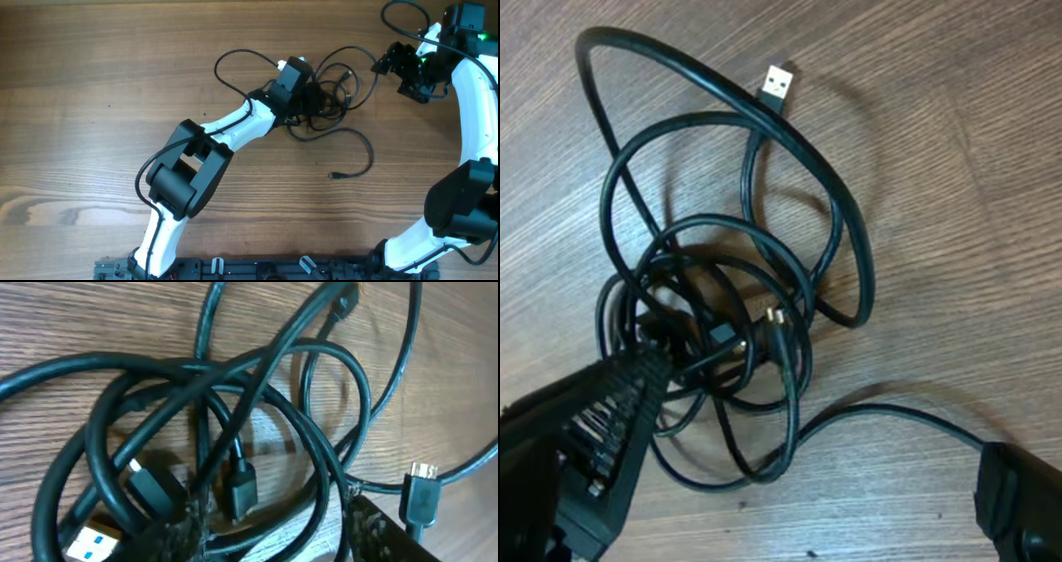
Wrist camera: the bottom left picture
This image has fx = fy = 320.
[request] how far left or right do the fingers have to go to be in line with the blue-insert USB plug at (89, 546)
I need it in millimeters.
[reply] Left 62 millimeters
